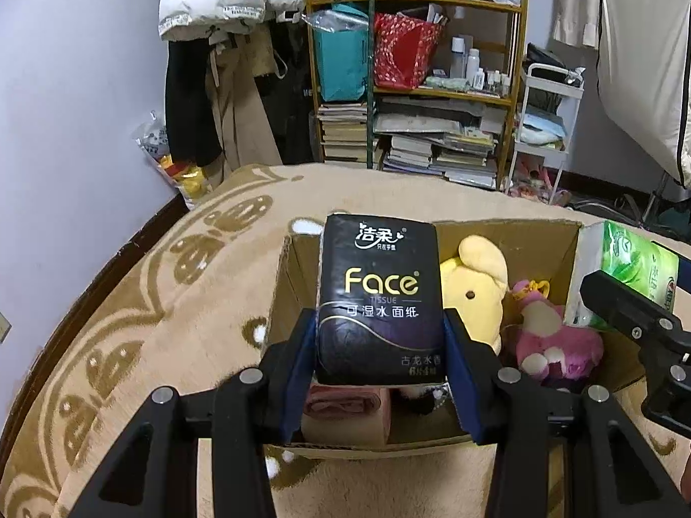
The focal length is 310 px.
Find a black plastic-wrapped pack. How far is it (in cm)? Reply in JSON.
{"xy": [378, 301], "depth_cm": 10.6}
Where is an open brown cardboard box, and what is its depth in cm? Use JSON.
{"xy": [534, 236], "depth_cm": 23.5}
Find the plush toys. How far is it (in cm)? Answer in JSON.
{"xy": [484, 290], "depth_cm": 21.7}
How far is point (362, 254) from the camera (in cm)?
11.3
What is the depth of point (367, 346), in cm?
9.9
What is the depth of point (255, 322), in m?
0.279
